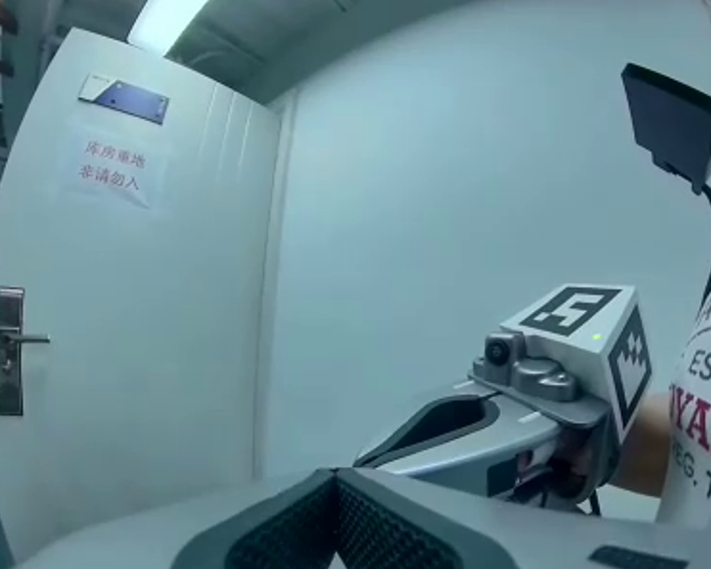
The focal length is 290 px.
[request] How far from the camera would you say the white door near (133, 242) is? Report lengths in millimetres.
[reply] 734
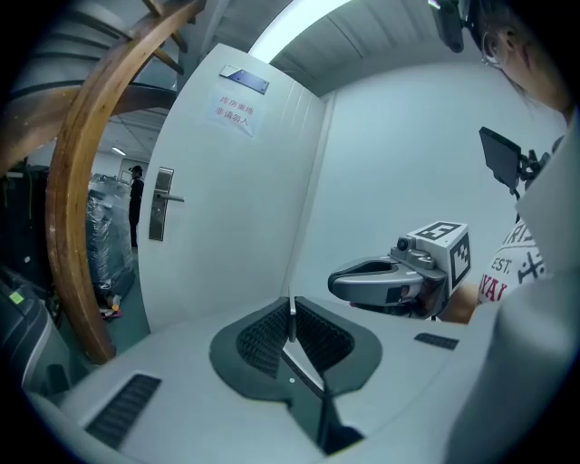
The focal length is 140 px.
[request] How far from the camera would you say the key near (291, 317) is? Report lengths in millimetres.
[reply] 96
